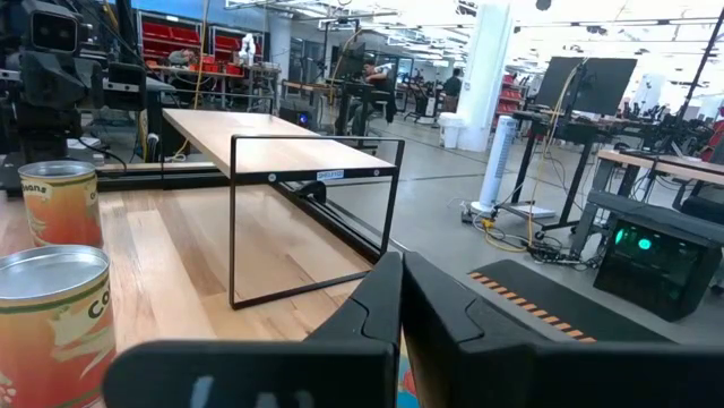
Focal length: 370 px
Fingertips: closer than 10 cm to the silver lid near column 43, row 271? (Y/N) N
